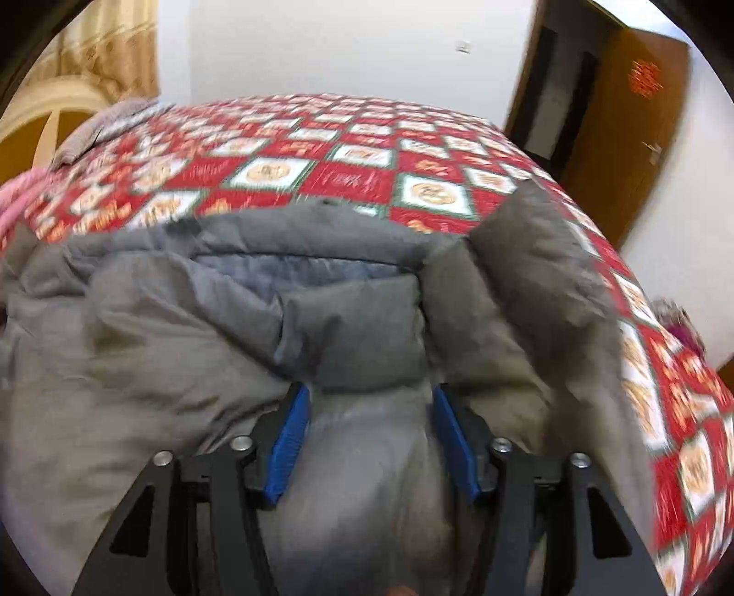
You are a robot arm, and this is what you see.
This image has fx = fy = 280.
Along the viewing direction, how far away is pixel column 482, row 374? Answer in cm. The z-distance from the camera to pixel column 482, row 374 is 10.1 centimeters.
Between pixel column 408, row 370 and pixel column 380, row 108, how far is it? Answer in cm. The segment joining pixel column 380, row 108 and pixel column 408, row 370 has a length of 84.8 centimeters.
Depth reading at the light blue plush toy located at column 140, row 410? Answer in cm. I can't answer that: there isn't a light blue plush toy in the photo.
